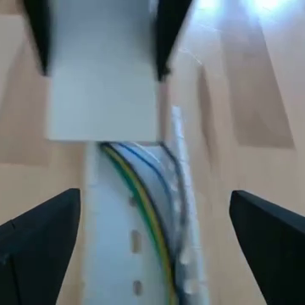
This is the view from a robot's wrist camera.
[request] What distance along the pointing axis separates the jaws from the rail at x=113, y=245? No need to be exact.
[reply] 2 inches along the approach axis.
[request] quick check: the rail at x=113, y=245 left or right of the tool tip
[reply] From what I can see, left.
